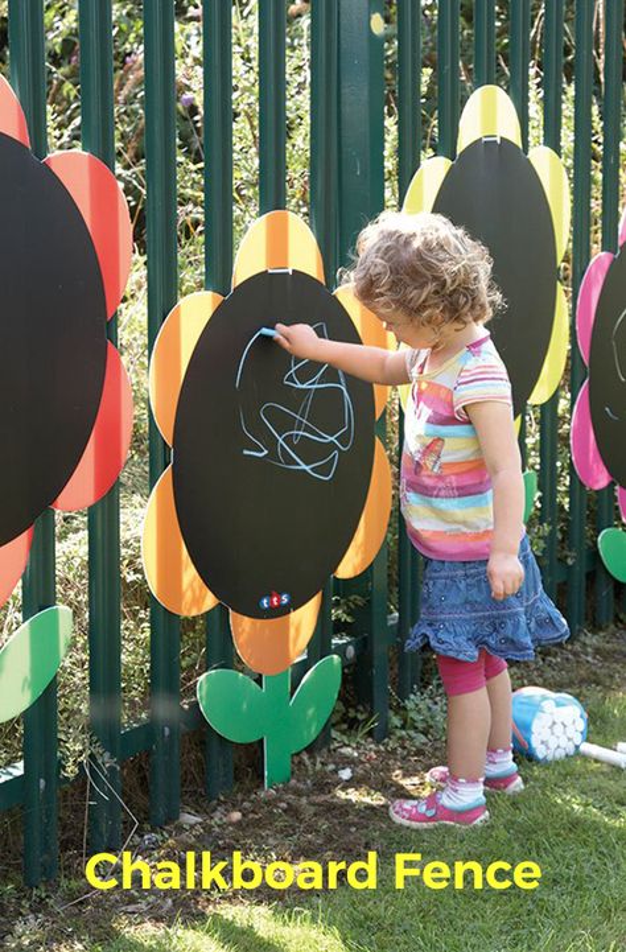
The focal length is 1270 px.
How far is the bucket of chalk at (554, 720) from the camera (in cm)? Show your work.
Opposite edges: (544, 688), (544, 763)
Physical size: about 20.7 cm
Size in pixels = 763 - 688 = 75 px
Distance = focal length * physical size / size in pixels = 1270 * 20.7 / 75 = 350.5 cm
